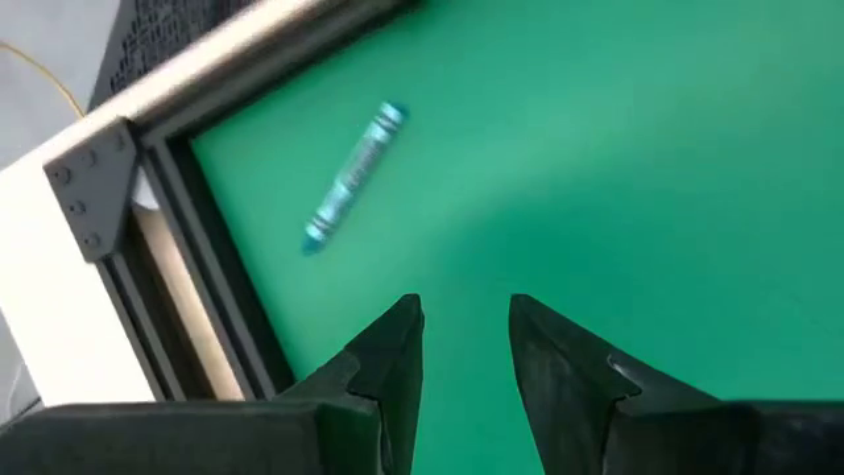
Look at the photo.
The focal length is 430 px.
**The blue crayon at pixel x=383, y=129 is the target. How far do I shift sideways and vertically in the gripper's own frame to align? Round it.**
The gripper should go 3 cm to the left and 3 cm up.

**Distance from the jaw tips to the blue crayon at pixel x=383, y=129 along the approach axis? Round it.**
Approx. 13 cm.

